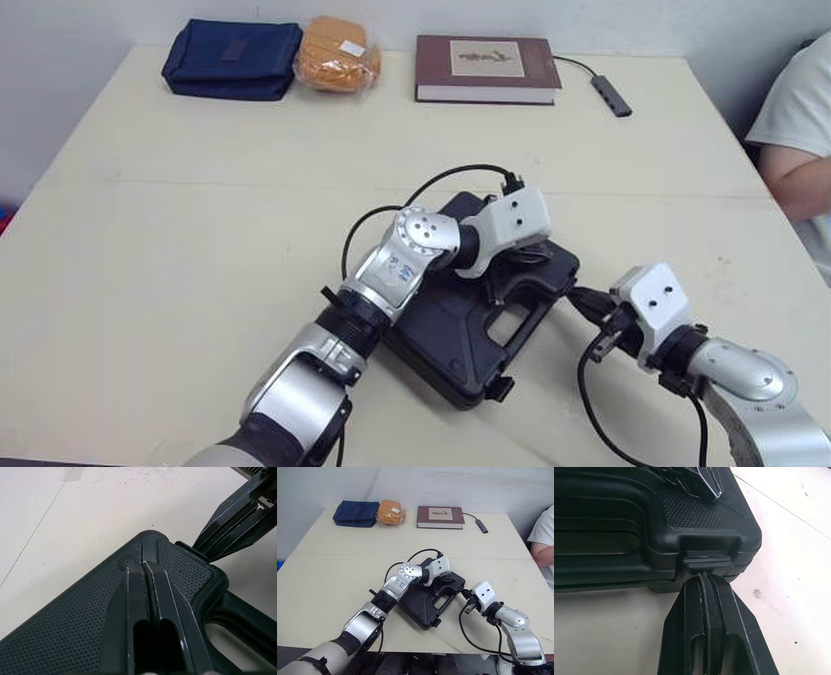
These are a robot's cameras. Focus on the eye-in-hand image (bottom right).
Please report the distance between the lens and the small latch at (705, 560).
8.7 cm
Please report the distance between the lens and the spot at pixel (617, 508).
8.5 cm
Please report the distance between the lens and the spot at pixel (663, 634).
6.0 cm
